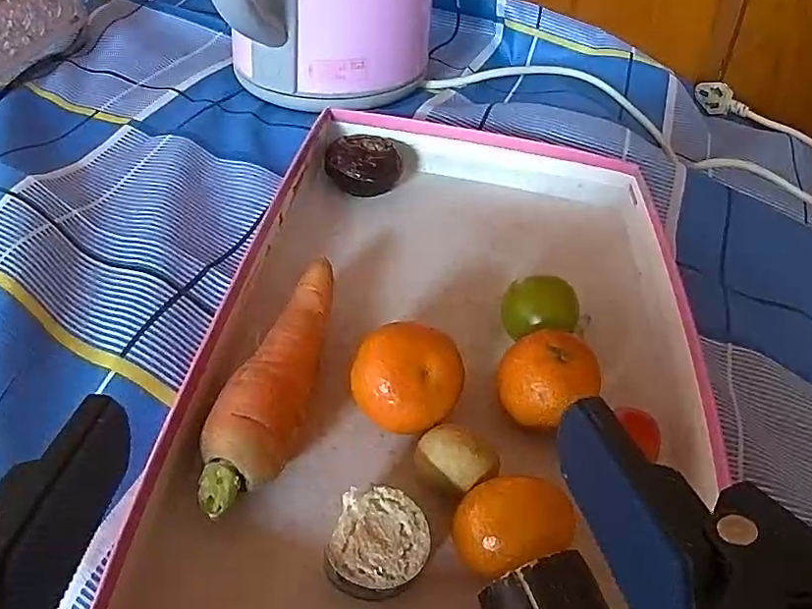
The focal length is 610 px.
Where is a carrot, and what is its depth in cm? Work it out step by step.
Position in the image: (273, 384)
Edges: (236, 370), (308, 412)
Apparent size = sqrt((308 - 236)^2 + (412 - 370)^2) = 83 px
Actual size: about 2.8 cm
Depth = focal length * actual size / apparent size = 610 * 2.8 / 83 = 20.6 cm
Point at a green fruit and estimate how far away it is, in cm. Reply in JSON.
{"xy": [538, 304], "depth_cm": 23.0}
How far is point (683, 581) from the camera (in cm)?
5.9
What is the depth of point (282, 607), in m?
0.16
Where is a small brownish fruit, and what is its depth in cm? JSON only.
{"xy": [454, 459], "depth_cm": 18.4}
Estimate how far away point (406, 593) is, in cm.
16.6
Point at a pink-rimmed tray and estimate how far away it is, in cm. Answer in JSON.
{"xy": [633, 191], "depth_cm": 31.1}
